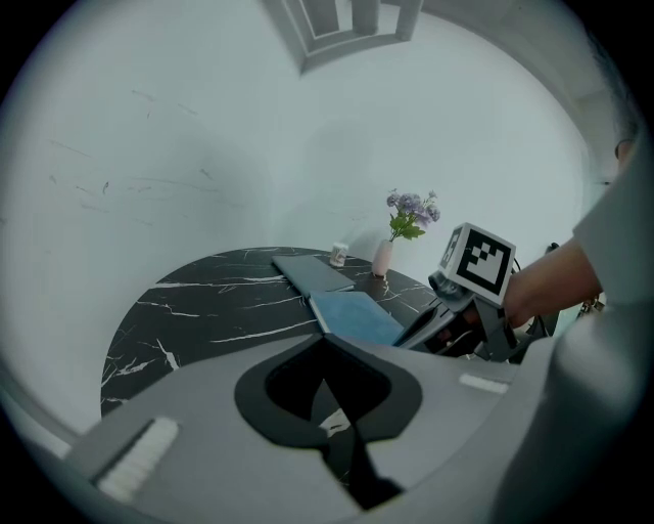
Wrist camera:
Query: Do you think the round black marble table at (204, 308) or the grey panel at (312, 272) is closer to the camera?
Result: the round black marble table
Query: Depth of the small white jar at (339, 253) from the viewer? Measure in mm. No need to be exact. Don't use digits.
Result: five hundred eighteen millimetres
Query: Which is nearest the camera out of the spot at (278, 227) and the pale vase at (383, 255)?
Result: the pale vase at (383, 255)
